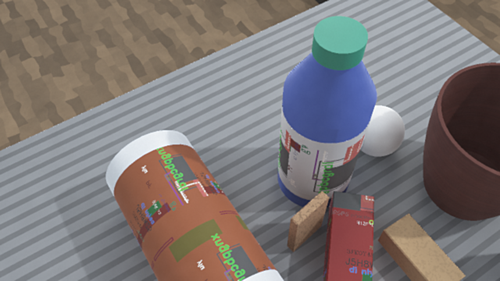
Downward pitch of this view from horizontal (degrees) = 56
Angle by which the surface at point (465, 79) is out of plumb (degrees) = 3
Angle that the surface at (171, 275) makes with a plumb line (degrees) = 41
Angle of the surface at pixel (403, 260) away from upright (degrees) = 1
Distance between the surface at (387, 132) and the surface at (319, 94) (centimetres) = 12
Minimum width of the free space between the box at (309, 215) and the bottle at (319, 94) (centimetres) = 1
